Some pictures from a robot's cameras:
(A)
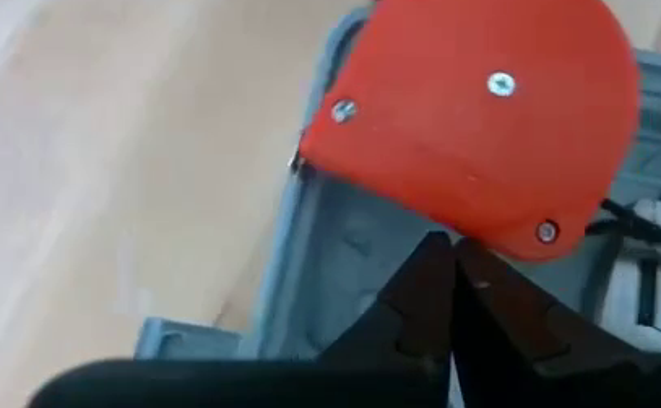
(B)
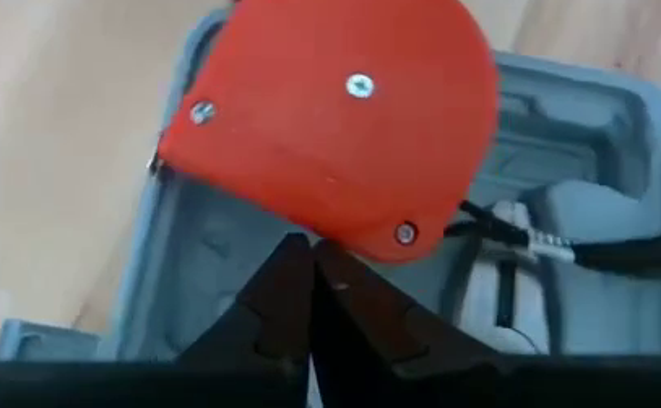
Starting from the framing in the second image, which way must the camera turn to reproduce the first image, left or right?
left
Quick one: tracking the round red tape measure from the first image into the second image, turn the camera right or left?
left
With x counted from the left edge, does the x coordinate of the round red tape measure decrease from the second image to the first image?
no
